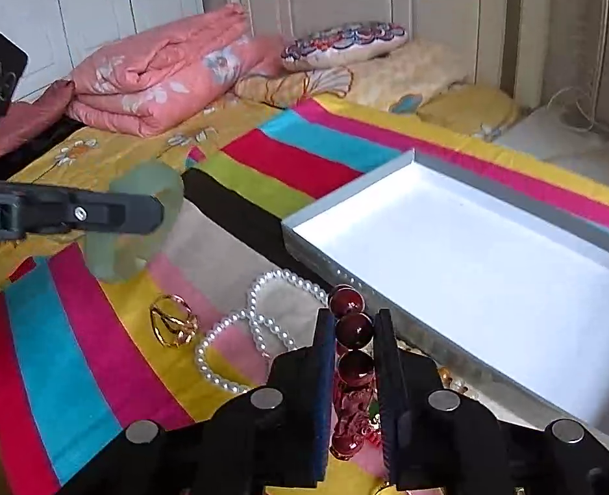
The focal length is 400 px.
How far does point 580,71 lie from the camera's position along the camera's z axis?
78.6 centimetres

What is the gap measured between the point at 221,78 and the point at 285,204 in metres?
0.919

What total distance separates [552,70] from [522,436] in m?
1.119

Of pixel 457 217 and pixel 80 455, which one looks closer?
pixel 80 455

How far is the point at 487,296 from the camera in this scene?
0.874 ft

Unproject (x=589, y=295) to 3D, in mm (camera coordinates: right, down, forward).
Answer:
(213, 40, 245)

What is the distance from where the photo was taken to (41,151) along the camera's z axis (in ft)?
3.645

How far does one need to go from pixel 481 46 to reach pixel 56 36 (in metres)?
2.010

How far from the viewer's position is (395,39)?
0.980 metres

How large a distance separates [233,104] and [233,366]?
40.31 inches

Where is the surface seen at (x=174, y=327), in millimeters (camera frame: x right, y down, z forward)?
(-100, 61, 290)

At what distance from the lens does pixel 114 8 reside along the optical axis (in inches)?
67.50

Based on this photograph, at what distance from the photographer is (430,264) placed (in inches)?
11.82

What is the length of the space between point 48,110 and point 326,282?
131.7 cm

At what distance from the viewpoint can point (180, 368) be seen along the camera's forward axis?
26.2 cm

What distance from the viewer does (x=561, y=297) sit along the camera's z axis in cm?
25.1

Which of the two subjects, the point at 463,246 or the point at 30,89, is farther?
the point at 30,89

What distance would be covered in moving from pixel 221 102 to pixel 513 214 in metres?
1.055

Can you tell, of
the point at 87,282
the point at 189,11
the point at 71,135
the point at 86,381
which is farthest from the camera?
the point at 189,11

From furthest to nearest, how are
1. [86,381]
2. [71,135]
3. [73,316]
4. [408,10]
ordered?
[71,135] > [408,10] > [73,316] > [86,381]

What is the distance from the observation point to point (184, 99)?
1058 mm

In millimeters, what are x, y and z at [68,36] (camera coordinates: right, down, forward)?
(-1296, -1075, 1640)

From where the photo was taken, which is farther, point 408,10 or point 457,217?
point 408,10
